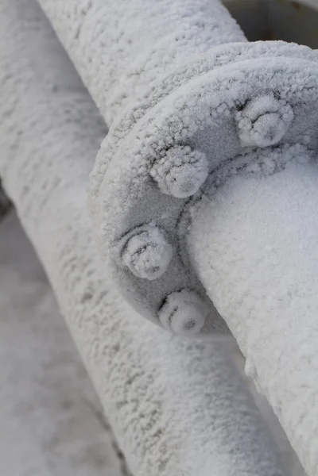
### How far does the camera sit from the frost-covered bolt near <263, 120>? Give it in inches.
The distance between the lens and the frost-covered bolt near <263, 120> is 24.5 inches.

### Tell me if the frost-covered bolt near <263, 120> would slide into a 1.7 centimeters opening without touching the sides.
No

